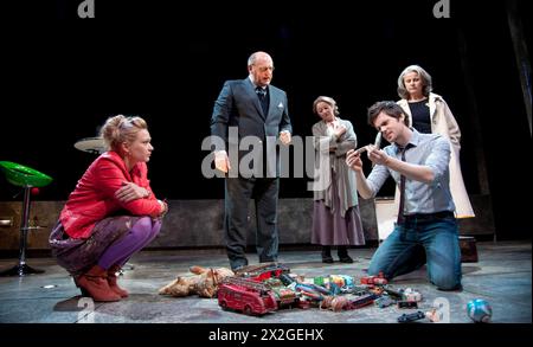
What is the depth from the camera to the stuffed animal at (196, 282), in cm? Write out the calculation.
Edge pixels: (158, 293), (234, 273)
Real size across the line of sight ~ 39.3 cm
Size in pixels = sqrt((234 - 158)**2 + (293 - 273)**2) = 79 px
Focal length ~ 410 px
Distance from the camera = focal length * real size / size in pixels = 410 * 39.3 / 79 = 204.0 cm
